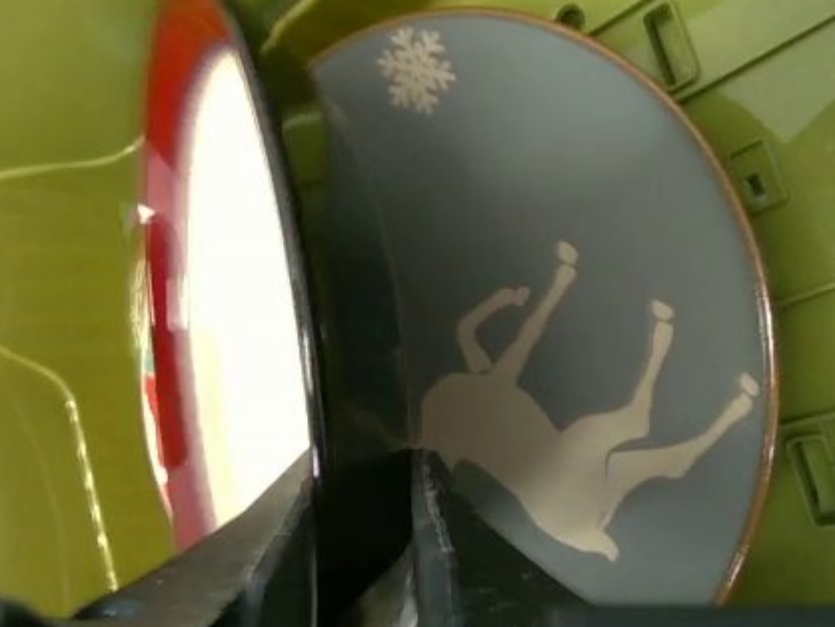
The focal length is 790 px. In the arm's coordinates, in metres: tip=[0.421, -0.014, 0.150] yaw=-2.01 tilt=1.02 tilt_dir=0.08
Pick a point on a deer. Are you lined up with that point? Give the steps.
Deer: at (516, 438)
Spot straight below the gripper: (568, 431)
Offset right in the image: about -0.016 m
Offset up in the image: about -0.003 m
Image right, in the arm's axes = (cos(yaw), sin(yaw)) = (cos(-2.01), sin(-2.01)) = (-0.425, -0.905)
Image up, in the arm's axes = (-sin(yaw), cos(yaw)) = (0.905, -0.425)
Move = offset right * image right + offset up * image up = -0.016 * (-0.425, -0.905) + (-0.003) * (0.905, -0.425) = (0.004, 0.016) m
Target = tip + move = (0.421, -0.014) + (0.004, 0.016) = (0.425, 0.002) m
Distance to move = sqrt(0.004^2 + 0.016^2) = 0.016 m
Lined up (within 0.02 m)? 0.016 < 0.02, so yes
